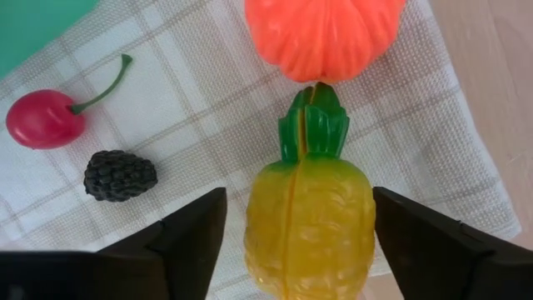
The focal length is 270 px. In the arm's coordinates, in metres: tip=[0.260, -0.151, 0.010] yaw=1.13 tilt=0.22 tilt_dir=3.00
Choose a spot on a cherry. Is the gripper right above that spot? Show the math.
Cherry: at (42, 121)
Where the gripper would land: (293, 199)
Gap right in the picture: about -0.098 m
Gap up in the picture: about 0.032 m
Picture right, in the arm's axes = (cos(yaw), sin(yaw)) = (cos(1.13), sin(1.13)) = (0.427, 0.904)
Picture up, in the arm's axes = (-sin(yaw), cos(yaw)) = (-0.904, 0.427)
Move = gap right * picture right + gap up * picture up = -0.098 * (0.427, 0.904) + 0.032 * (-0.904, 0.427) = (-0.071, -0.075) m
Target = tip + move = (0.260, -0.151) + (-0.071, -0.075) = (0.189, -0.226) m
Length of the move = sqrt((-0.071)^2 + (-0.075)^2) = 0.103 m
Lined up (within 0.02 m)? 0.103 >= 0.02, so no
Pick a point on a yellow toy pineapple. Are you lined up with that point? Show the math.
Yellow toy pineapple: at (308, 225)
Where the gripper would land: (293, 199)
Gap right in the picture: about 0.004 m
Gap up in the picture: about 0.001 m
Picture right, in the arm's axes = (cos(yaw), sin(yaw)) = (cos(1.13), sin(1.13)) = (0.427, 0.904)
Picture up, in the arm's axes = (-sin(yaw), cos(yaw)) = (-0.904, 0.427)
Move = gap right * picture right + gap up * picture up = 0.004 * (0.427, 0.904) + 0.001 * (-0.904, 0.427) = (0.001, 0.004) m
Target = tip + move = (0.260, -0.151) + (0.001, 0.004) = (0.261, -0.147) m
Length of the move = sqrt(0.001^2 + 0.004^2) = 0.004 m
Lined up (within 0.02 m)? 0.004 < 0.02, so yes
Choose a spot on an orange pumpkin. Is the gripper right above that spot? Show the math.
Orange pumpkin: at (321, 33)
Where the gripper would land: (293, 199)
Gap right in the picture: about 0.007 m
Gap up in the picture: about 0.056 m
Picture right, in the arm's axes = (cos(yaw), sin(yaw)) = (cos(1.13), sin(1.13)) = (0.427, 0.904)
Picture up, in the arm's axes = (-sin(yaw), cos(yaw)) = (-0.904, 0.427)
Move = gap right * picture right + gap up * picture up = 0.007 * (0.427, 0.904) + 0.056 * (-0.904, 0.427) = (-0.048, 0.030) m
Target = tip + move = (0.260, -0.151) + (-0.048, 0.030) = (0.212, -0.121) m
Length of the move = sqrt((-0.048)^2 + 0.030^2) = 0.057 m
Lined up (within 0.02 m)? 0.057 >= 0.02, so no
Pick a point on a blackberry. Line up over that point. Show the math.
Blackberry: at (121, 174)
Where the gripper would land: (293, 199)
Gap right in the picture: about -0.070 m
Gap up in the picture: about 0.010 m
Picture right, in the arm's axes = (cos(yaw), sin(yaw)) = (cos(1.13), sin(1.13)) = (0.427, 0.904)
Picture up, in the arm's axes = (-sin(yaw), cos(yaw)) = (-0.904, 0.427)
Move = gap right * picture right + gap up * picture up = -0.070 * (0.427, 0.904) + 0.010 * (-0.904, 0.427) = (-0.039, -0.059) m
Target = tip + move = (0.260, -0.151) + (-0.039, -0.059) = (0.221, -0.210) m
Length of the move = sqrt((-0.039)^2 + (-0.059)^2) = 0.071 m
Lined up before moving (within 0.02 m)? 0.071 >= 0.02, so no
